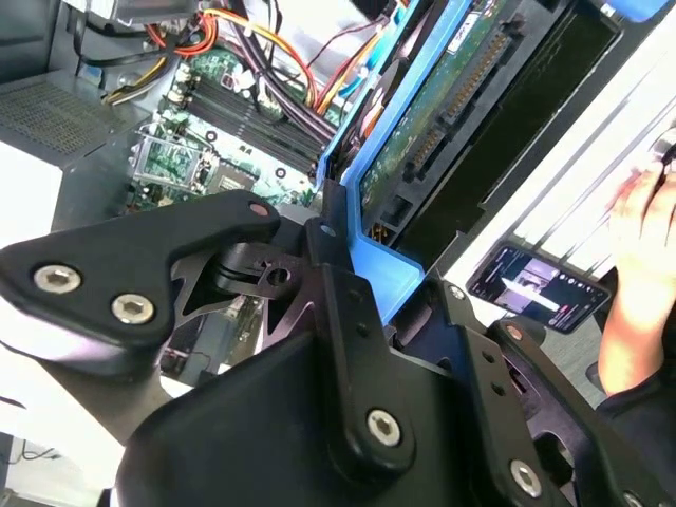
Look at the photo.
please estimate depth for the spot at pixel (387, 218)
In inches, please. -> That's 5.2 inches.
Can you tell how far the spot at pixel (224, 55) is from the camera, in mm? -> 366 millimeters from the camera.
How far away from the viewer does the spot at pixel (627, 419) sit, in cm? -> Looks like 56.8 centimeters.
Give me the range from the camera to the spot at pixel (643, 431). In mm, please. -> Maybe 543 millimeters.
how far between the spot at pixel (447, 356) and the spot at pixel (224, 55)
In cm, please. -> Straight line: 35.4 centimeters.
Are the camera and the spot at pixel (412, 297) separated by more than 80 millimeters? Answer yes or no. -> yes
